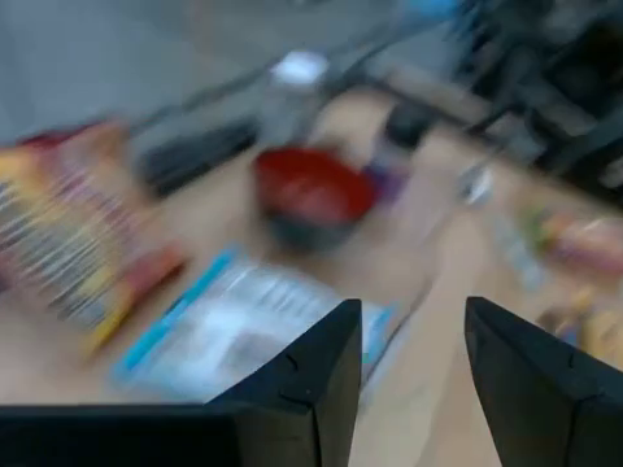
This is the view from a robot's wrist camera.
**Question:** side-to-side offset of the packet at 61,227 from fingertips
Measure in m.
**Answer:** I'd say 0.186m left.

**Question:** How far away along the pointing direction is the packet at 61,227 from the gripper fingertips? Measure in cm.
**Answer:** 12.6cm.

